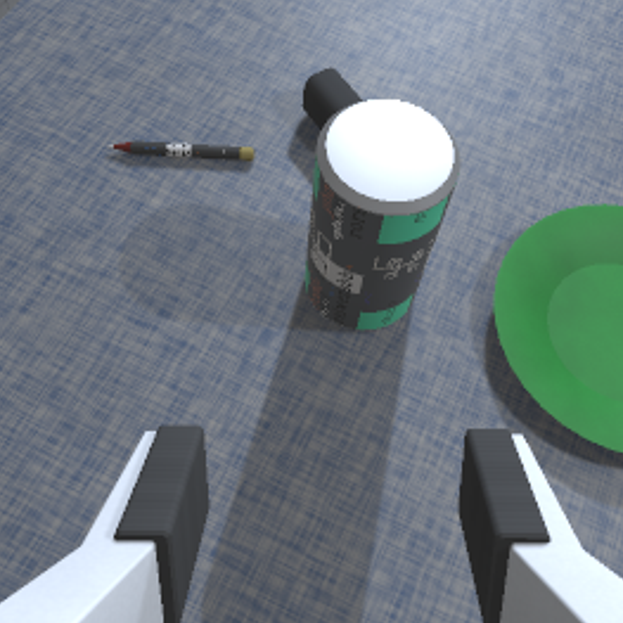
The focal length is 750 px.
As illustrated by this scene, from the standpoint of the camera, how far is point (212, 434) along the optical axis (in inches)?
15.58

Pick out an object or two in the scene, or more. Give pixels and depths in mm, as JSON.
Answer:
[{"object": "pen", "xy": [185, 150], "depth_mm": 472}, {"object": "can", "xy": [375, 209], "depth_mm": 323}, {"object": "charger", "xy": [328, 95], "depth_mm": 467}]

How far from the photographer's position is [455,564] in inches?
14.59

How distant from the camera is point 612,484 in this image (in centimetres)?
39.4

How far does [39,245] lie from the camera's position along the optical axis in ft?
1.455

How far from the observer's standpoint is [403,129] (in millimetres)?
341

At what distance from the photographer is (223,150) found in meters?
0.473

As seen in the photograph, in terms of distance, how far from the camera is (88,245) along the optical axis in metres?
0.445

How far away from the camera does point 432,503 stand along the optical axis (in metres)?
0.384
